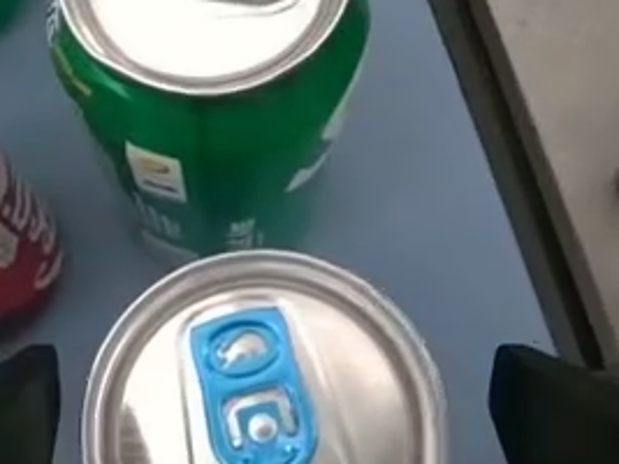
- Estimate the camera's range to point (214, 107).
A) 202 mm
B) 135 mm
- B
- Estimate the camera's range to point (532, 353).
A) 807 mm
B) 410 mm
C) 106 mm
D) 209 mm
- C
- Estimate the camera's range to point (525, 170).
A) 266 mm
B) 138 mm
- A
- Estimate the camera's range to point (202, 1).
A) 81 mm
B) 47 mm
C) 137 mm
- C
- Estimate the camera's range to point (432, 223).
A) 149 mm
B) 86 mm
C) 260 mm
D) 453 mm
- C
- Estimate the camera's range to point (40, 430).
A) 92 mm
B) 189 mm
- A
